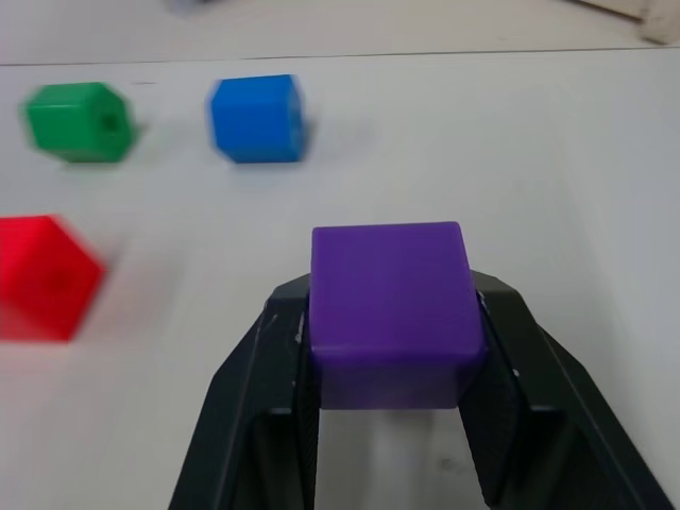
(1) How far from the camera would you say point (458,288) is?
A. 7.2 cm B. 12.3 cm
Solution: A. 7.2 cm
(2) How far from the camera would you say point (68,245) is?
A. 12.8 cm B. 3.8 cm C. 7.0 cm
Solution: A. 12.8 cm
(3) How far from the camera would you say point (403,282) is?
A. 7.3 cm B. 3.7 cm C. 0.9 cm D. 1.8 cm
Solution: A. 7.3 cm
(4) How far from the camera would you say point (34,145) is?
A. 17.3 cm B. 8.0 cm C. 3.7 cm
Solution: A. 17.3 cm
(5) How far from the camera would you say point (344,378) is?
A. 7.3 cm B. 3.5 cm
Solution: A. 7.3 cm
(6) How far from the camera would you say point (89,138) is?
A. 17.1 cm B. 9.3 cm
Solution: A. 17.1 cm
